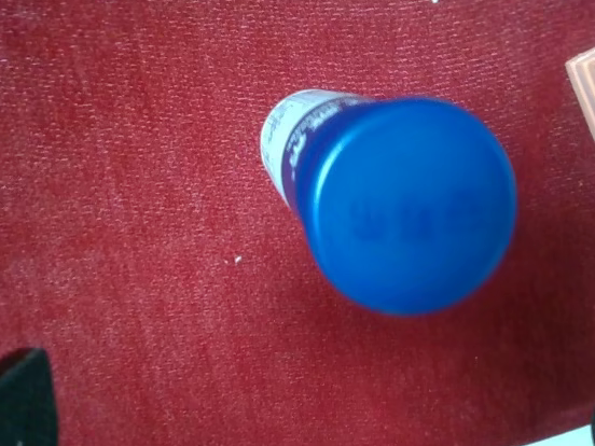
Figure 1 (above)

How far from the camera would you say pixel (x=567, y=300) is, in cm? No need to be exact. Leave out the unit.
35
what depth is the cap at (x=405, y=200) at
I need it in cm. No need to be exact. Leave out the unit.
15
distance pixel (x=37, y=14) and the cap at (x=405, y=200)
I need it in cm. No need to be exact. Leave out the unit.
22
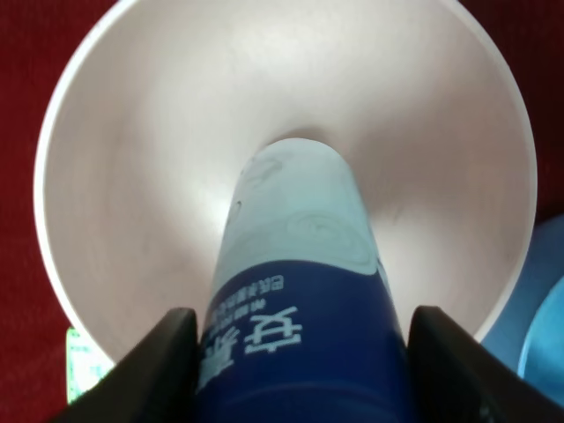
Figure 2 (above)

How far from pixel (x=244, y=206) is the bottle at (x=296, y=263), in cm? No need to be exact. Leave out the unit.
3
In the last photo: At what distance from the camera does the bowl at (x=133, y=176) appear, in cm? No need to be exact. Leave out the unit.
20
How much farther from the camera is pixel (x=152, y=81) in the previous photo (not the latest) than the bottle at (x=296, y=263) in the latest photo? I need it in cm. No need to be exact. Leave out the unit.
19
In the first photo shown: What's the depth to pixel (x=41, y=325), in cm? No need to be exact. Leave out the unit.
32
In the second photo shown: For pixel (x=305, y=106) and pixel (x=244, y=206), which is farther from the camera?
pixel (x=305, y=106)
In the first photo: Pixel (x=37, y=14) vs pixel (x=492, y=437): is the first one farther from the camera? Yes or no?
no
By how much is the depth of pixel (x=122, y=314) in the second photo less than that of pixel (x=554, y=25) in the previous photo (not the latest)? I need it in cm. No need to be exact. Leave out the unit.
15
